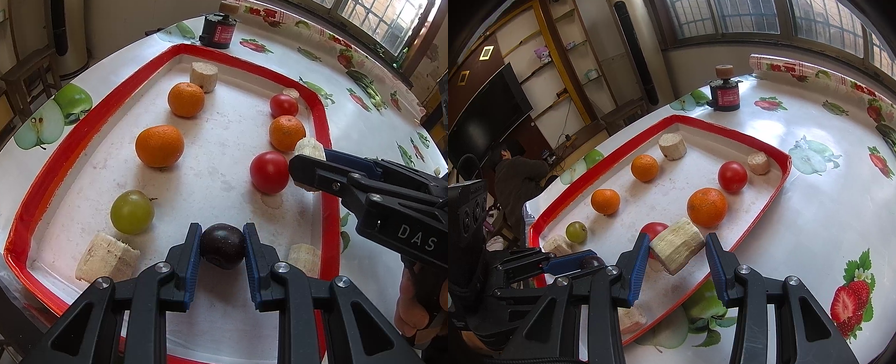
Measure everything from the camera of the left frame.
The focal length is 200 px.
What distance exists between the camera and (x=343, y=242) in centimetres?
16.0

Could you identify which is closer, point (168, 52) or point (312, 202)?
point (312, 202)

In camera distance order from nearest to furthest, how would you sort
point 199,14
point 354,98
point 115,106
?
1. point 115,106
2. point 354,98
3. point 199,14

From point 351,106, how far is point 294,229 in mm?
323

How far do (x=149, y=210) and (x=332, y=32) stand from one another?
4.783 ft

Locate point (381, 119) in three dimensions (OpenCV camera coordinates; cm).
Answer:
(38.0, -14.8, 36.0)

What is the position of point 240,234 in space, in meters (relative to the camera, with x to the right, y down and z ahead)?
(0.009, 0.030, 0.114)

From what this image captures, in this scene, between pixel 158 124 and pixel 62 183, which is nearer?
pixel 62 183

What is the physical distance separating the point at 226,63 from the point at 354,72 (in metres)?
0.490

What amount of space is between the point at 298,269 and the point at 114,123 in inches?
7.07

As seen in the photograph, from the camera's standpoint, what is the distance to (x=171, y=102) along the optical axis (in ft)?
0.557

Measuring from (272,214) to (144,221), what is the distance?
0.313 feet

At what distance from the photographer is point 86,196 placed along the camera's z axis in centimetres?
12.3

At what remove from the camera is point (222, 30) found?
27.5 cm

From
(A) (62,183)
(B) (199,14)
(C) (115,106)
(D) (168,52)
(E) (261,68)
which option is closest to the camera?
(A) (62,183)

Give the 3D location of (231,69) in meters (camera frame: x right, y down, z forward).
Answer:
(0.011, -0.151, 0.242)

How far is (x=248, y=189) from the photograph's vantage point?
0.529 feet

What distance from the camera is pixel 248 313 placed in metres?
0.111

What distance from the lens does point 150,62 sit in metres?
0.181

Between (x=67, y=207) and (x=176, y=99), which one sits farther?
(x=176, y=99)

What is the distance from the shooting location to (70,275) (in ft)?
0.300

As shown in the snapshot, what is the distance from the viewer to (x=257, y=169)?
0.148 metres

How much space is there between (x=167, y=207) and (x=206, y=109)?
11.4cm
